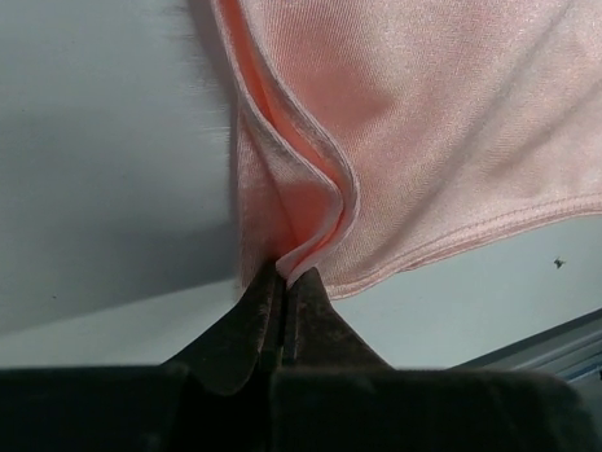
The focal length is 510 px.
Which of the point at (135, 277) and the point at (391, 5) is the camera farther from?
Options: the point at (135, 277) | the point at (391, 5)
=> the point at (135, 277)
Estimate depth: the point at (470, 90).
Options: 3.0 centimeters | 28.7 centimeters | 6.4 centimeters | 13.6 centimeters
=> 13.6 centimeters
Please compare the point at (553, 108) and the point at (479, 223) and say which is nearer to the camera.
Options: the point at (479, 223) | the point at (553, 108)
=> the point at (553, 108)
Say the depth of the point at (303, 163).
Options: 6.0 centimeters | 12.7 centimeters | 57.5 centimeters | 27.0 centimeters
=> 12.7 centimeters
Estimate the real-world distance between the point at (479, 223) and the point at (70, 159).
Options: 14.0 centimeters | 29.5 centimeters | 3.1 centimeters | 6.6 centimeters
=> 14.0 centimeters
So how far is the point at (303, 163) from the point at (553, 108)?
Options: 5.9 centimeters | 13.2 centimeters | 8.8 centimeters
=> 8.8 centimeters
